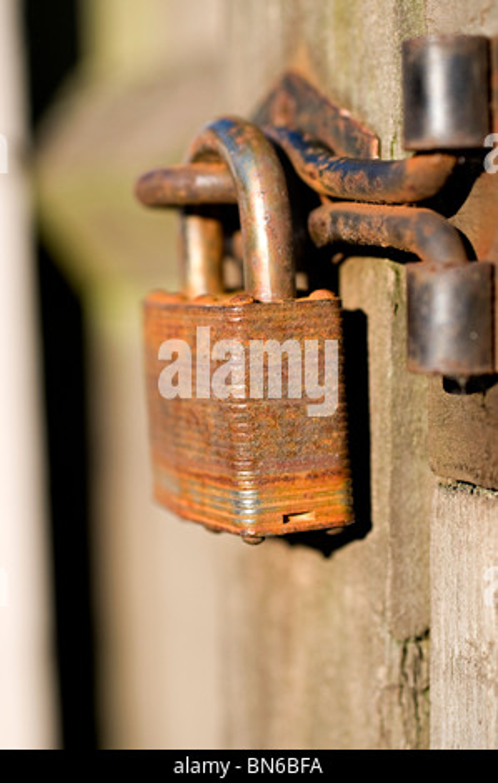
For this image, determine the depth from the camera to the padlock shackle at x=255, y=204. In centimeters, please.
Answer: approx. 22.5 centimeters
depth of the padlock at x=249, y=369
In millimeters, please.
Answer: approx. 221 millimeters
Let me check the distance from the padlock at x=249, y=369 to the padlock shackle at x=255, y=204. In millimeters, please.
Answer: approx. 26 millimeters
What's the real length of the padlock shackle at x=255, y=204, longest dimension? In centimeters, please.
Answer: approx. 3.0 centimeters
